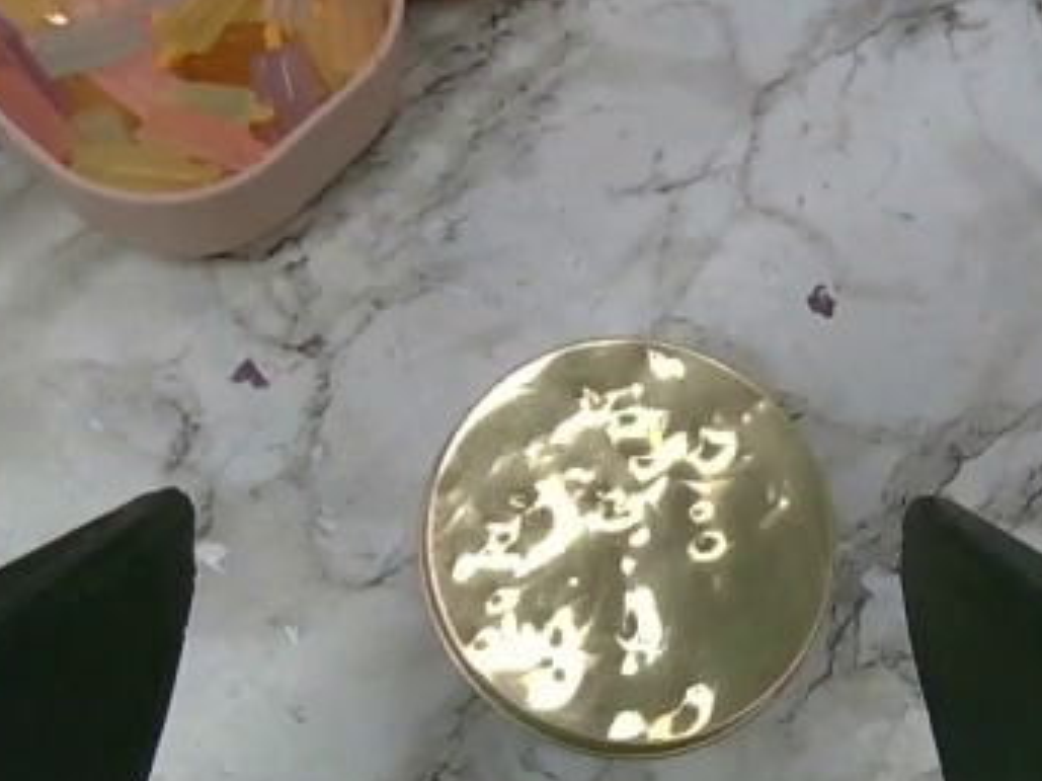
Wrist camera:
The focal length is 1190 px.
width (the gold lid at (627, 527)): 8.0 centimetres.
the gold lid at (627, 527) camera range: 23.5 centimetres.
